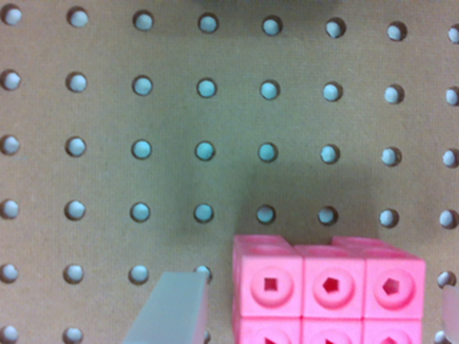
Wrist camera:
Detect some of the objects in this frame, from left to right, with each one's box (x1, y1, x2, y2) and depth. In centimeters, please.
1. pink plastic cube: [234, 242, 303, 317]; 14.0 cm
2. pink plastic cube: [234, 311, 301, 344]; 14.0 cm
3. pink plastic cube: [295, 245, 364, 320]; 14.4 cm
4. pink plastic cube: [333, 238, 426, 320]; 14.2 cm

